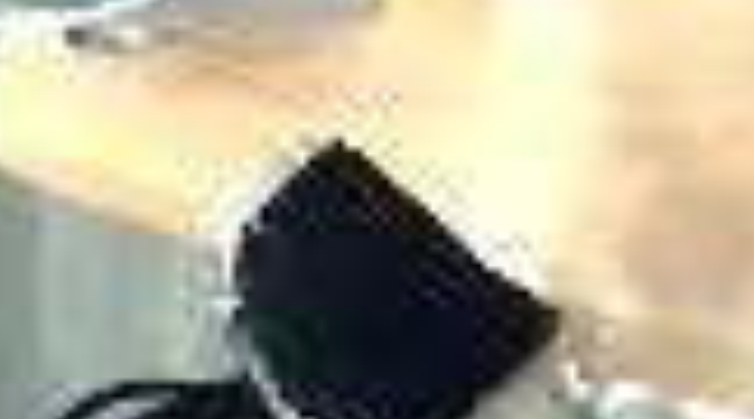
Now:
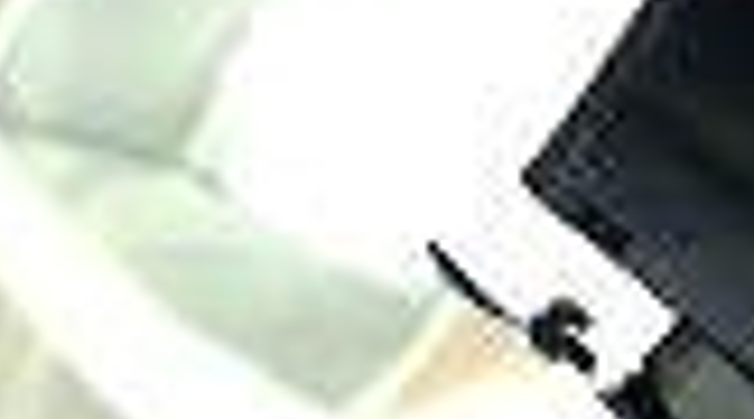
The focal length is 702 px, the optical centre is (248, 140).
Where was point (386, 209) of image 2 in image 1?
out of view
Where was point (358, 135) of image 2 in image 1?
out of view
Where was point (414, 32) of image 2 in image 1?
out of view
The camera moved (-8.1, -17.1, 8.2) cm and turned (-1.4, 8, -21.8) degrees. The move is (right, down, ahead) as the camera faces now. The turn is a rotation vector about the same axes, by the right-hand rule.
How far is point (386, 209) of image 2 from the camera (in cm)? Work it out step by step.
Same point in image 1: out of view, so can't triangulate
Depth ~ 36.4 cm
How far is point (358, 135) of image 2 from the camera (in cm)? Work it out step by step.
Same point in image 1: out of view, so can't triangulate
Depth ~ 37.6 cm
